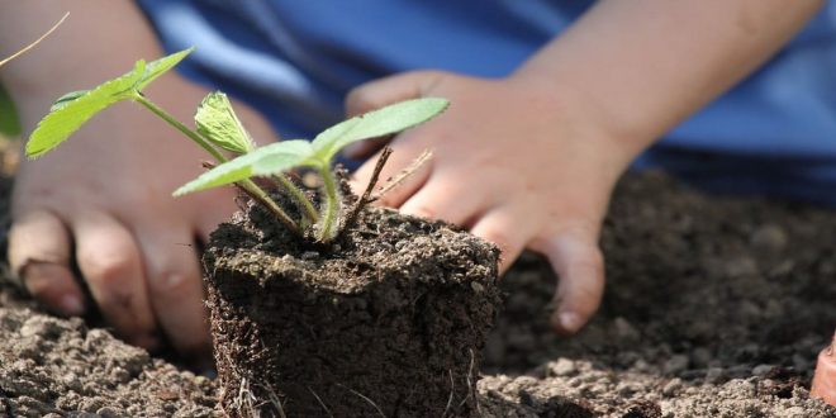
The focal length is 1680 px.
(1) In the actual world, the serrated leaf located at (253,165) is how far from the seedling located at (238,141)? Use centimetres. Answer in a sentence.
Solution: distance from the serrated leaf located at (253,165) to the seedling located at (238,141) is roughly 4.3 centimetres
(2) Give the depth of the serrated leaf located at (253,165) relative to the camera. Use centimetres. Answer in a sentence.
Solution: Along the camera's viewing axis, the serrated leaf located at (253,165) is 29.3 centimetres out.
